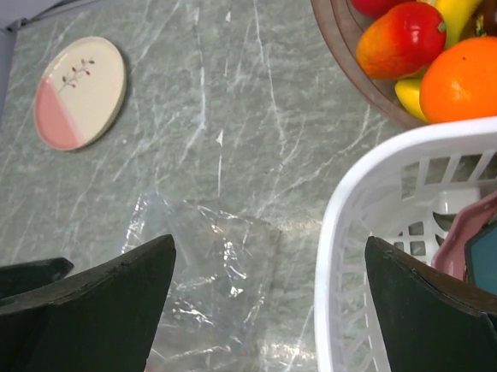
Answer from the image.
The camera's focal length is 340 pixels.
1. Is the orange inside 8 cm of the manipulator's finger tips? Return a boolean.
False
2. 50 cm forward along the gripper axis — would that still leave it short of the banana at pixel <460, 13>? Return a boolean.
False
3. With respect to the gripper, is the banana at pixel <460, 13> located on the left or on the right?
Right.
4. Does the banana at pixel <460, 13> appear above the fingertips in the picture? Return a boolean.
True.
